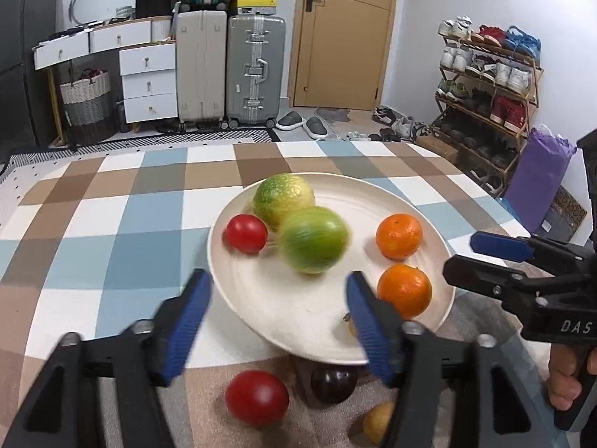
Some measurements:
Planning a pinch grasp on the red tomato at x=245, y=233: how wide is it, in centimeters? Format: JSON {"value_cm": 3.4}
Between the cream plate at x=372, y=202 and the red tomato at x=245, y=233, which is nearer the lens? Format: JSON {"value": "red tomato"}
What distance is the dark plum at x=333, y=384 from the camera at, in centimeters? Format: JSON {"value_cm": 11.4}
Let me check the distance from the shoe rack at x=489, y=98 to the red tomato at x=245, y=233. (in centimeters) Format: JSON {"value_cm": 165.3}
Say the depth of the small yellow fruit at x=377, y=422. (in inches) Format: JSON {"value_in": 3.7}
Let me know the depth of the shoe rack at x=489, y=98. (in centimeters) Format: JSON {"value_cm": 108.1}
